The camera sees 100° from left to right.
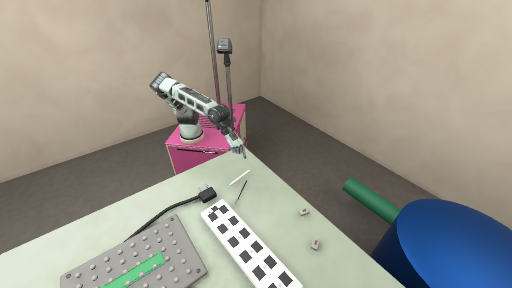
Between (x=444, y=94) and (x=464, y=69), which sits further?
(x=444, y=94)

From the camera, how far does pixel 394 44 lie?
1.90 m

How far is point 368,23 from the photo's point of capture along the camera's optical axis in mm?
2002

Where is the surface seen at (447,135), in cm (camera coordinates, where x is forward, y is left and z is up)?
(183.7, -161.7, 7.2)

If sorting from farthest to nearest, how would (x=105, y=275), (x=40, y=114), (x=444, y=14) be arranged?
(x=40, y=114)
(x=444, y=14)
(x=105, y=275)

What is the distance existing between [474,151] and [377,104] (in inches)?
32.91

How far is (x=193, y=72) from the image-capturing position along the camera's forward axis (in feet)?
9.35

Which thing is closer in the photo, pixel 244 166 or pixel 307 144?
pixel 244 166

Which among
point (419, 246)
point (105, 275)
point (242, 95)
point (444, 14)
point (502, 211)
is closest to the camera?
point (105, 275)

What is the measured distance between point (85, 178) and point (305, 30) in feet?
9.56

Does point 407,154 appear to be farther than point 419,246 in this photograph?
Yes

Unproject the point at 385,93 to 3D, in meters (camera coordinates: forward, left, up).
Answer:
(2.112, -1.257, 0.490)

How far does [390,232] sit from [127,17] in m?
2.89

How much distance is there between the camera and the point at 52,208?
77.17 inches

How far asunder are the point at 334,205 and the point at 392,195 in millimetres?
604

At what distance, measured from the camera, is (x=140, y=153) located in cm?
256.4

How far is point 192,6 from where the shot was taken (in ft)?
8.07

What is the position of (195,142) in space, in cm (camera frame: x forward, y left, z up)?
(170.7, 47.5, 1.2)

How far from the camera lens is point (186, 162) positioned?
71.45 inches

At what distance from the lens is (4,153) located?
2.10 metres

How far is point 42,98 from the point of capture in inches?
81.54

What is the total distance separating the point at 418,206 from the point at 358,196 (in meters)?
0.47

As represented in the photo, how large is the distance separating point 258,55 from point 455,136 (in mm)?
2584
